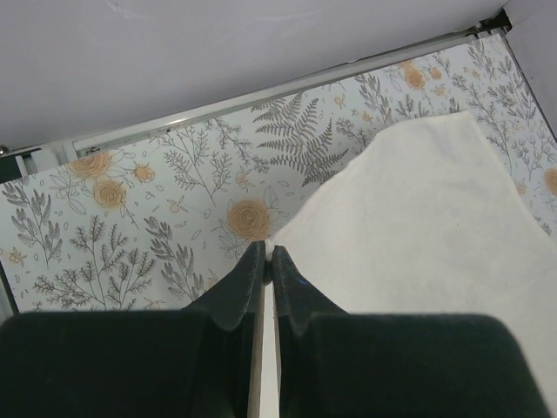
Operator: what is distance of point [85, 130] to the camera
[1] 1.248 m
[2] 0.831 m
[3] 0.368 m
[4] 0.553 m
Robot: [3] 0.368 m
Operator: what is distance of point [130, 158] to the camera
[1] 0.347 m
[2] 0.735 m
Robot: [1] 0.347 m
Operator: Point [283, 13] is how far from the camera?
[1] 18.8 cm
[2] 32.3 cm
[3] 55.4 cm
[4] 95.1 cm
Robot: [2] 32.3 cm
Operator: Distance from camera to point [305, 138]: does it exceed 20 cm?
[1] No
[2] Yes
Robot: [2] Yes
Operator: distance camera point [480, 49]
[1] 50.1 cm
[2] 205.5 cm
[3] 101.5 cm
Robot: [1] 50.1 cm
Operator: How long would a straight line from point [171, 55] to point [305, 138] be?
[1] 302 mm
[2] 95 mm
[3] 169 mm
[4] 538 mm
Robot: [3] 169 mm
